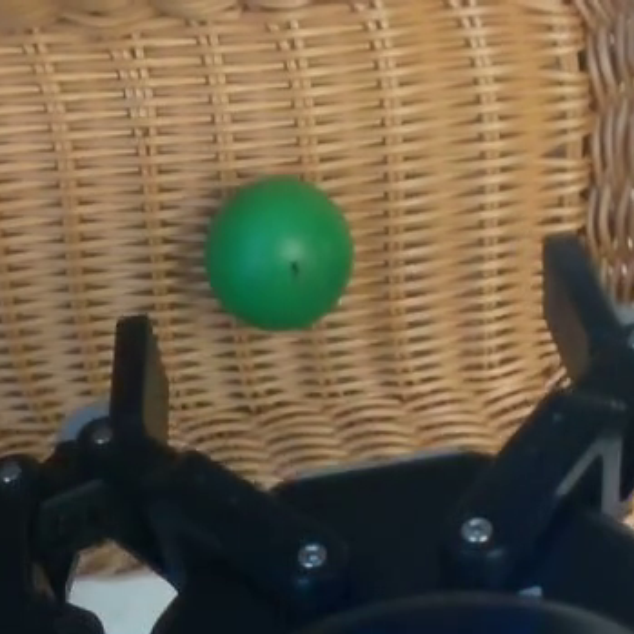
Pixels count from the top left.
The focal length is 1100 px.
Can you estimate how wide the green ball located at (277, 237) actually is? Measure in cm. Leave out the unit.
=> 4.3
